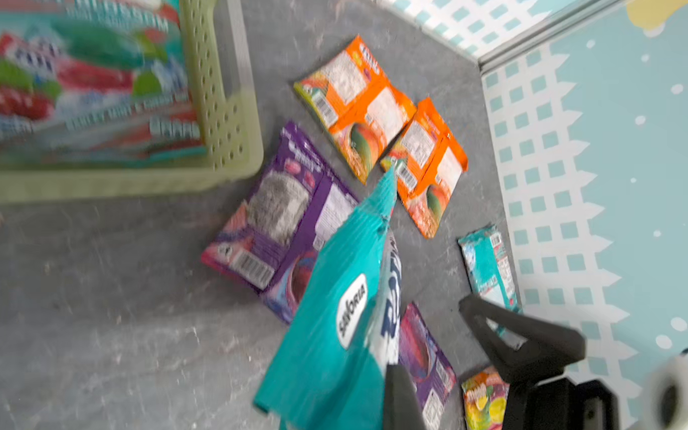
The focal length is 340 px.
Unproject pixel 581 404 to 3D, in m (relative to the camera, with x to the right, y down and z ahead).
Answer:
(0.156, 0.116, 0.216)

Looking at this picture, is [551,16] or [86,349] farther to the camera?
[551,16]

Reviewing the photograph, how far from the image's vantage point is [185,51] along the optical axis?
0.31m

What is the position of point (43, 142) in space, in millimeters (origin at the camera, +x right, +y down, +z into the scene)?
(-191, -44, 227)

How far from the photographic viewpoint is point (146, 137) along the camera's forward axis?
0.26m

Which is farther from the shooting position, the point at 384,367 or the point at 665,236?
the point at 665,236

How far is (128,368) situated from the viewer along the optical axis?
25.6 cm

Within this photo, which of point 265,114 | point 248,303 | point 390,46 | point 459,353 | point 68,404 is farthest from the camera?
point 390,46

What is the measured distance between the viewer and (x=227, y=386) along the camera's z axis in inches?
11.56

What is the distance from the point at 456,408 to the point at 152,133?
477 mm

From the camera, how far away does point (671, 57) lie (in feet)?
1.73

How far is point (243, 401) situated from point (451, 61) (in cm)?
63.3

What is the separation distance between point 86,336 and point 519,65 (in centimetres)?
85.5

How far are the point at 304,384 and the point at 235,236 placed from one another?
0.24 m

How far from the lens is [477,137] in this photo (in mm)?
656

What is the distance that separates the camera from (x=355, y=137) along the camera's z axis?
412mm

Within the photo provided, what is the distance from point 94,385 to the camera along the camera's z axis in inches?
9.54

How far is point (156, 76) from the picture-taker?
27.0 cm

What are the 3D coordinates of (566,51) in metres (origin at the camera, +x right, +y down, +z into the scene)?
(0.464, -0.318, 0.657)

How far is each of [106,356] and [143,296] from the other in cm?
4.1

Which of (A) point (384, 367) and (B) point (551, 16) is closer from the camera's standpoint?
(A) point (384, 367)

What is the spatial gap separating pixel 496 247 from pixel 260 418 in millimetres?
456

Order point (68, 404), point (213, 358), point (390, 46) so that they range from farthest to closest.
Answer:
point (390, 46) > point (213, 358) > point (68, 404)
